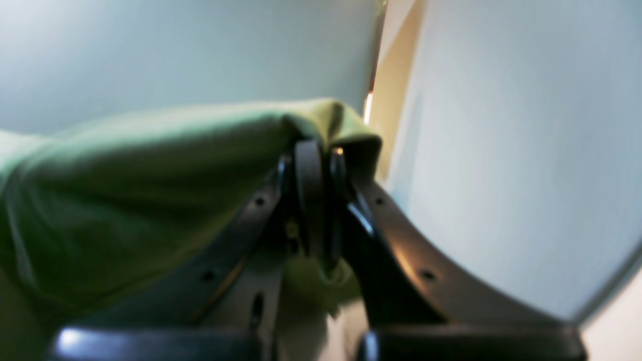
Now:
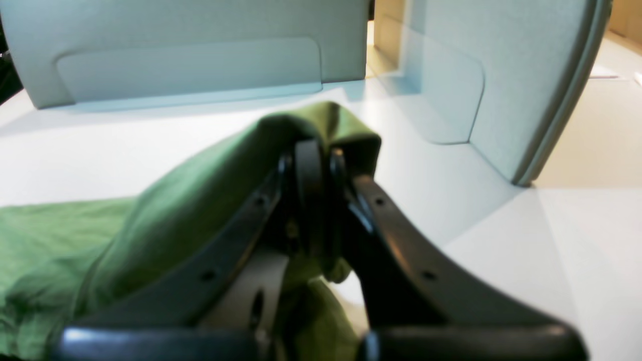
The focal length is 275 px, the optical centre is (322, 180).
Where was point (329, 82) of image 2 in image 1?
hidden
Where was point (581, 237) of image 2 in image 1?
out of view
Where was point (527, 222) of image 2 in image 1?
out of view
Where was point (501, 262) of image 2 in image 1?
out of view
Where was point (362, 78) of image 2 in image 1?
hidden
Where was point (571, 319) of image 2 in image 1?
out of view
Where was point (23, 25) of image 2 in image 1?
out of view
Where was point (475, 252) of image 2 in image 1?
out of view
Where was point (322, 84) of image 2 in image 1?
hidden
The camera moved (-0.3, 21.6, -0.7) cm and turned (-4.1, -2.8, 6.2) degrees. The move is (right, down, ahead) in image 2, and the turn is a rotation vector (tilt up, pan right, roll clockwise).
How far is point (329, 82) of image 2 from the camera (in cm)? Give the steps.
In image 1: hidden, so can't triangulate
Depth ≈ 63.3 cm
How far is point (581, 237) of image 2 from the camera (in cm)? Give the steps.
In image 1: out of view, so can't triangulate
Depth ≈ 25.6 cm
